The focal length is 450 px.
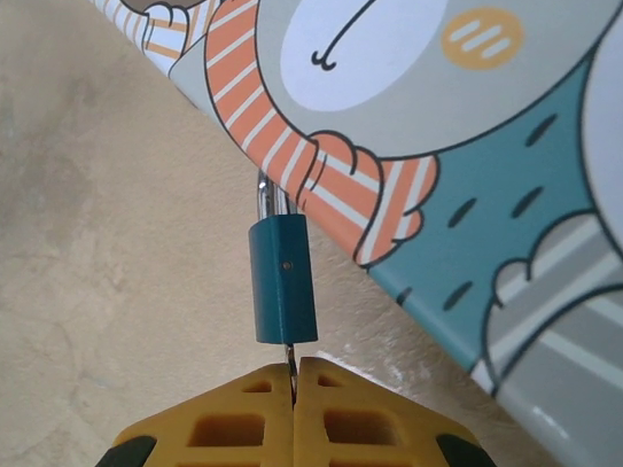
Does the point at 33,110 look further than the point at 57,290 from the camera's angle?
Yes

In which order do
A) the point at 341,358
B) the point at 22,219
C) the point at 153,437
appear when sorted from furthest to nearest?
the point at 22,219 → the point at 341,358 → the point at 153,437

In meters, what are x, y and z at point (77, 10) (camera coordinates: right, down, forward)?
(-0.129, -0.123, 0.238)

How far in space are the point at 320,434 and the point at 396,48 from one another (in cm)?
5.3

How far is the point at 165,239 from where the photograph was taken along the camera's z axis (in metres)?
0.17

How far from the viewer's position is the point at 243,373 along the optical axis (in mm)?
145

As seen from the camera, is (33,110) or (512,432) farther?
(33,110)

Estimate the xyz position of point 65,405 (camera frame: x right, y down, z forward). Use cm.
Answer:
(-10.9, 7.6, 19.6)

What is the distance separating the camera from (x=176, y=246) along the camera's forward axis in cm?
17.1

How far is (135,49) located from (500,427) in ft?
0.67

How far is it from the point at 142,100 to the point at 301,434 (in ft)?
0.57

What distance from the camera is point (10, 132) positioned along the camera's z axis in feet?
0.86

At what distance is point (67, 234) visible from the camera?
0.700 ft

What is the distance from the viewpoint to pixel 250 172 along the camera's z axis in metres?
0.15

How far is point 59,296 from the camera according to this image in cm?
21.0

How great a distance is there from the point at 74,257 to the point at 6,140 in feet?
0.38

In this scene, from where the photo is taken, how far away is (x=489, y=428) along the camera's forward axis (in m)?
0.10

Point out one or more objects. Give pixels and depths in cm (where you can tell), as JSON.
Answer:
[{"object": "blue padlock", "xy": [282, 281], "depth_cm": 8.6}, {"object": "key", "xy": [290, 362]}, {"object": "tin", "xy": [445, 121]}]
